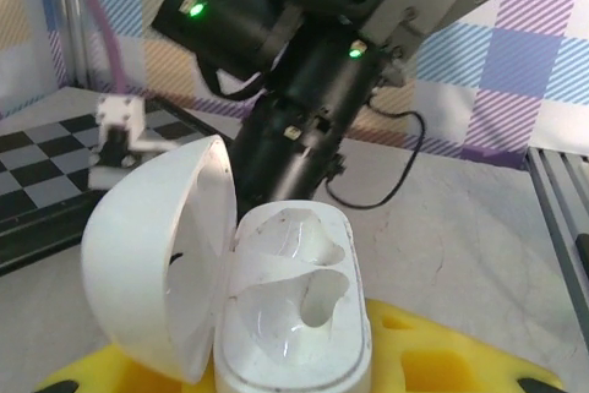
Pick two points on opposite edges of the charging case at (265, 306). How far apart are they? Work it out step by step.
Real size ≈ 4.0 cm
Opposite edges: (111, 189), (369, 386)
Size in pixels = √((369 − 111)² + (386 − 189)²) = 325 px
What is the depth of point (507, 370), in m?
0.063
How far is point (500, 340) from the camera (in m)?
0.383
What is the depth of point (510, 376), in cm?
6.1
